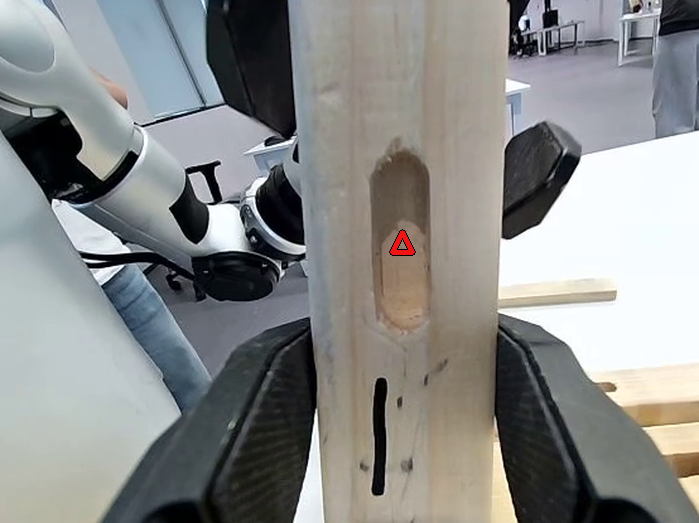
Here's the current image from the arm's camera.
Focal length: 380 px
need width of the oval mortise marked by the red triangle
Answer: ~1.1cm
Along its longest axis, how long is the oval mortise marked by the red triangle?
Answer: ~3.4cm
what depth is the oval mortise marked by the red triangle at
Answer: ~7.2cm
